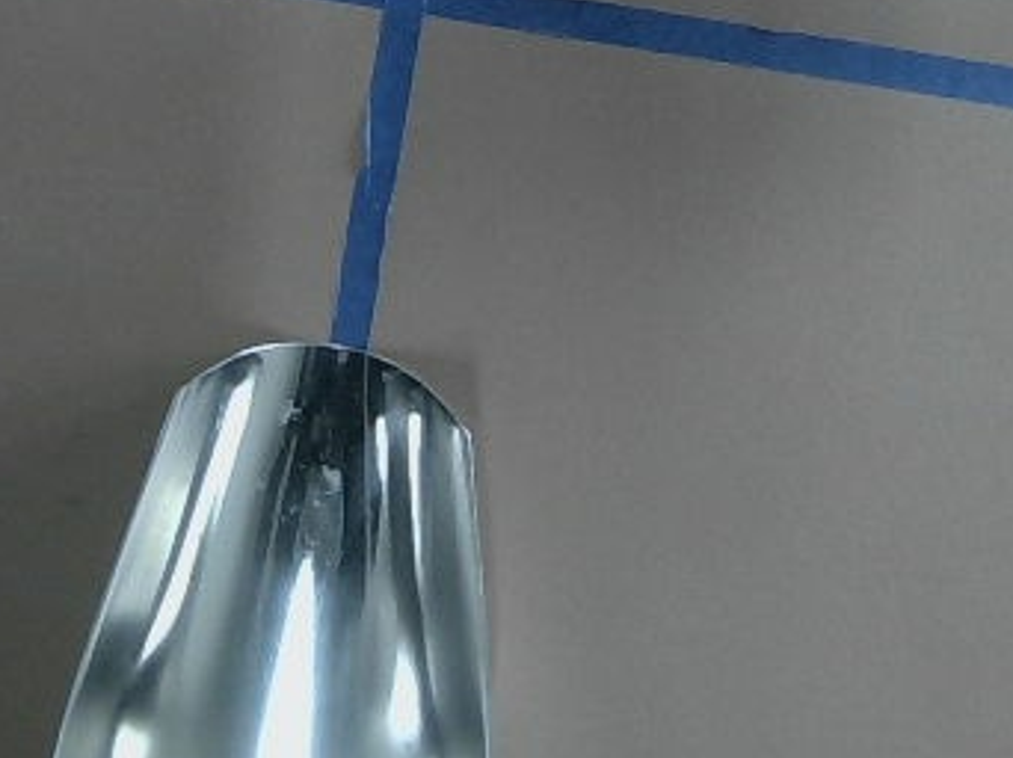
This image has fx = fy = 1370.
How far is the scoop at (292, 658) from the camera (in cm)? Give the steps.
Real size ≈ 9.4 cm
Endpoints: (84, 658), (484, 658)
Size in the image = 484 − 84 = 400 px
Depth = focal length × real size ÷ size in the image = 1370 × 9.4 ÷ 400 = 32.2 cm
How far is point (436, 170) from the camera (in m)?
0.34
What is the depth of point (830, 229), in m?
0.34
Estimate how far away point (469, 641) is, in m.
0.33
